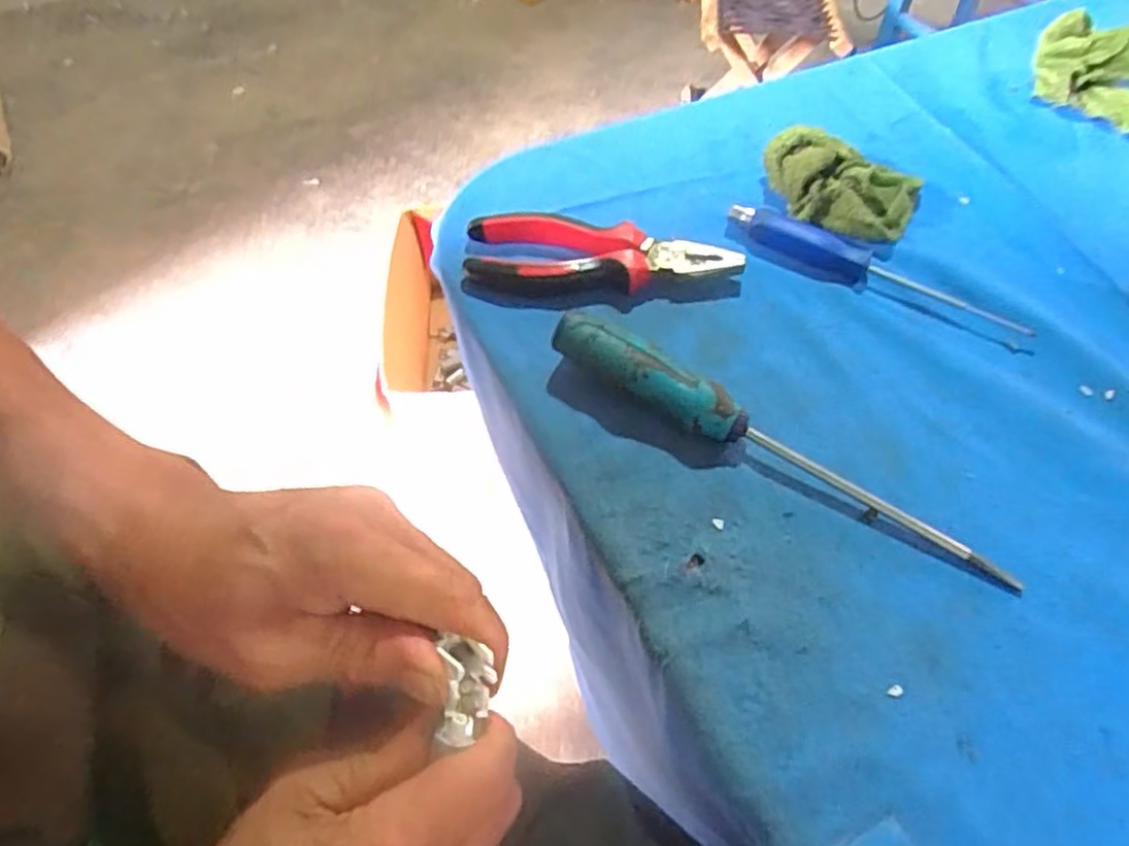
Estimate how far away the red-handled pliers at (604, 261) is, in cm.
42.3
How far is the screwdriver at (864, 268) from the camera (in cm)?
43.6
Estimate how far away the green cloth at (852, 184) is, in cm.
46.6
